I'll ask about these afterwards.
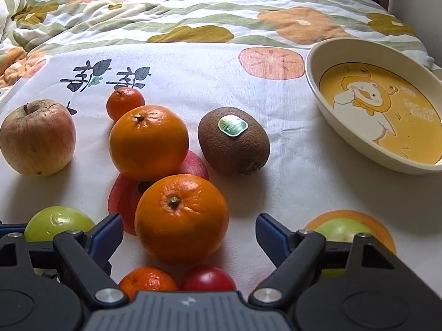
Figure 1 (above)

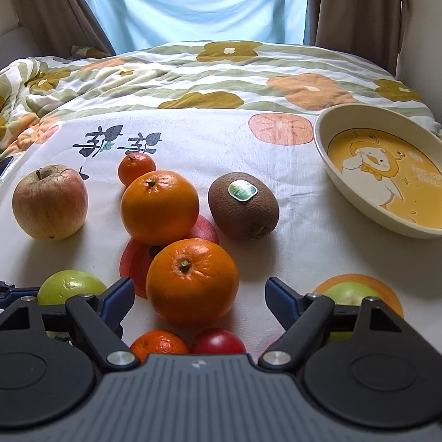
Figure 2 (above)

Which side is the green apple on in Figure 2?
left
